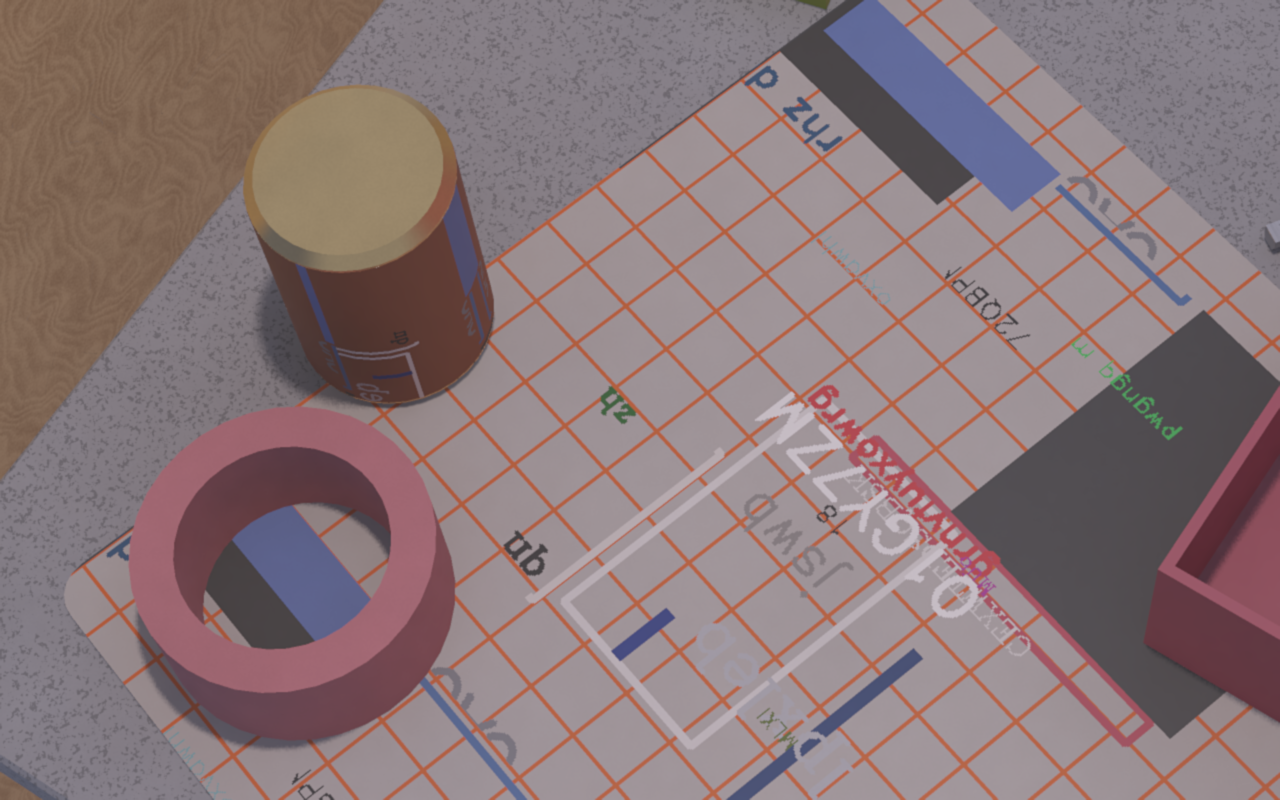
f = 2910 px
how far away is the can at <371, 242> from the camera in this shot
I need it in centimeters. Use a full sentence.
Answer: As far as I can tell, the can at <371, 242> is 97.9 cm from the camera.
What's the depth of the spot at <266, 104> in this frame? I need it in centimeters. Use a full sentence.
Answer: The z-distance from the camera to the spot at <266, 104> is 151.4 cm.
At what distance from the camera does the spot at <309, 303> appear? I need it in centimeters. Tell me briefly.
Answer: The depth at the spot at <309, 303> is 101.0 cm.
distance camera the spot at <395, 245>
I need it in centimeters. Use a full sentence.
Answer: In camera coordinates, the spot at <395, 245> has a depth of 97.9 cm.
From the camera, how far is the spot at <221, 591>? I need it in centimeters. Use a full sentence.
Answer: From the lens, the spot at <221, 591> is about 104.8 cm away.
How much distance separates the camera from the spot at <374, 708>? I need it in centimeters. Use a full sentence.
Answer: From the lens, the spot at <374, 708> is about 101.4 cm away.
